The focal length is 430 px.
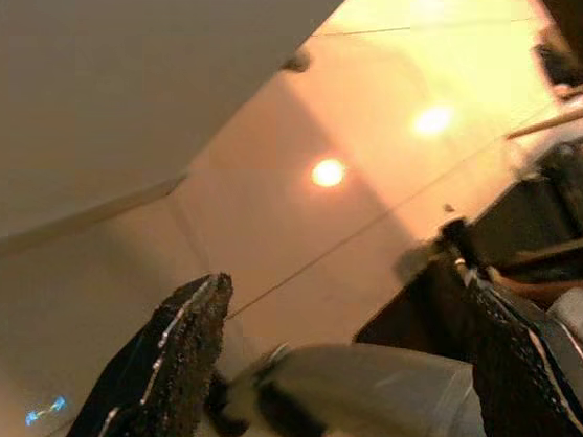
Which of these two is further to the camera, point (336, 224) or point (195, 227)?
point (336, 224)

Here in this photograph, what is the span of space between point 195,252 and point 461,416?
0.550 metres

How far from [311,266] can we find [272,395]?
41.1cm

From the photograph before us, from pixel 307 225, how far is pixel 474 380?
811 mm

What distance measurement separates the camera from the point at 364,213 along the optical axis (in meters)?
1.033

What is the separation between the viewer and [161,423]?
72 mm

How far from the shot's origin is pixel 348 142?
1113 mm

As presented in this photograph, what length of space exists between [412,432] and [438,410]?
27mm

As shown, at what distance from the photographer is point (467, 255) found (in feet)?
3.530

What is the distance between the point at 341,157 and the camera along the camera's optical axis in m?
1.069

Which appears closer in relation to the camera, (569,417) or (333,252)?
(569,417)

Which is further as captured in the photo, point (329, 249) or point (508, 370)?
point (329, 249)

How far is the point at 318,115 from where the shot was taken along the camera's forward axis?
1092mm

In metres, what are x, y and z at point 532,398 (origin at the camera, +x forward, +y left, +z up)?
(0.078, -0.044, -0.033)

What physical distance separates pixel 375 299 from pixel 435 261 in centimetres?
27.9

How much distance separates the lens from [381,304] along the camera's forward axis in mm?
951

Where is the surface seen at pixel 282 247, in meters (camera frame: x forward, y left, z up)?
(0.859, 0.020, -0.059)

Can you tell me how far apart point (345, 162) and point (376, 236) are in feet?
0.659

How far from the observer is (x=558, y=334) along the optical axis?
84 millimetres

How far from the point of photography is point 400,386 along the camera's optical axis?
0.362 metres

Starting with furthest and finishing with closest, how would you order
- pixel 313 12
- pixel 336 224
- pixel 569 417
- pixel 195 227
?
pixel 336 224
pixel 195 227
pixel 313 12
pixel 569 417

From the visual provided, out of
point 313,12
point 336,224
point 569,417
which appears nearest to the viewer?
point 569,417

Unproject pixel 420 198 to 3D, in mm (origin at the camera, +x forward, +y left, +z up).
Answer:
(1196, -358, 56)
